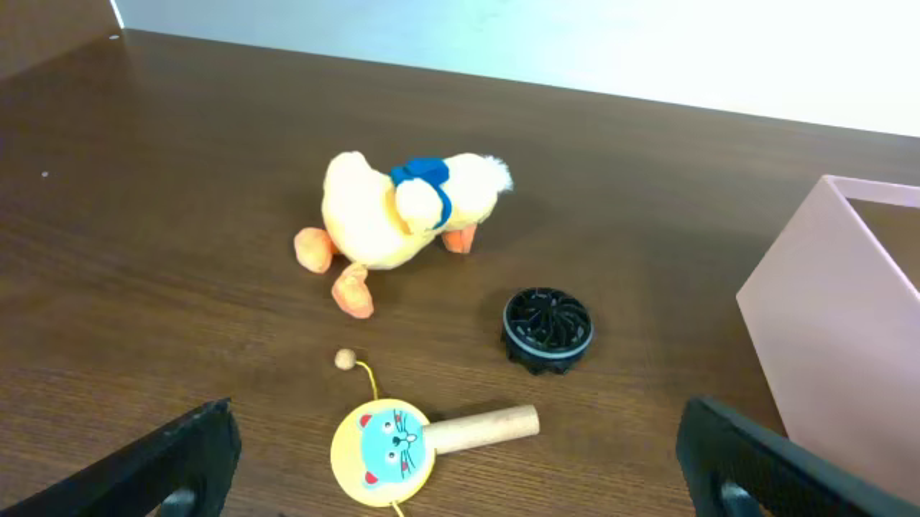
width of the black round wheel-like toy at pixel [548, 332]: 0.051 m
distant one of the yellow cat-face rattle at pixel [388, 443], the yellow plush duck at pixel [391, 210]: the yellow plush duck
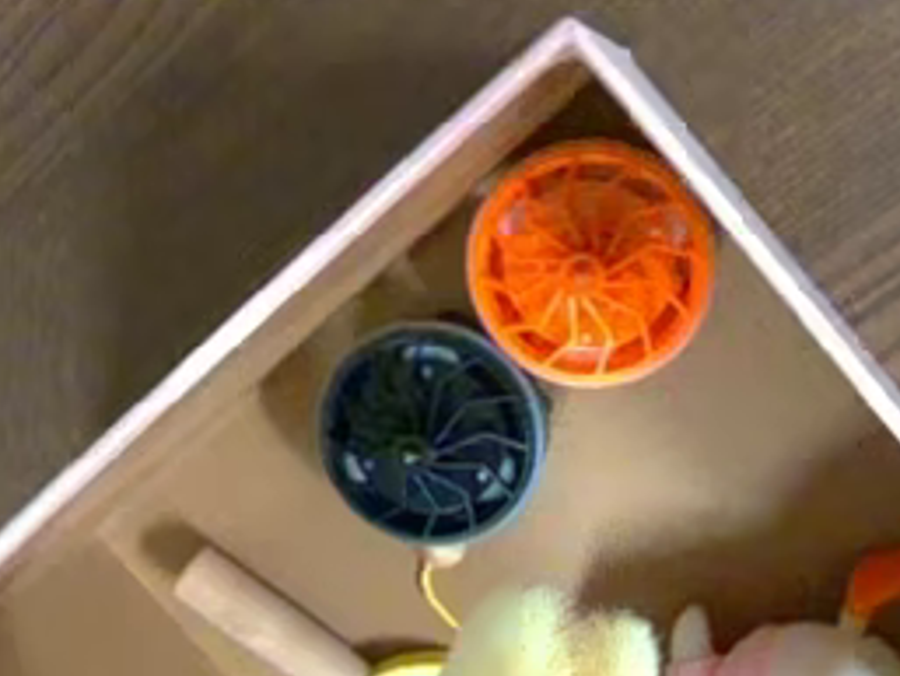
width of the orange disc at pixel [593, 236]: 0.051 m
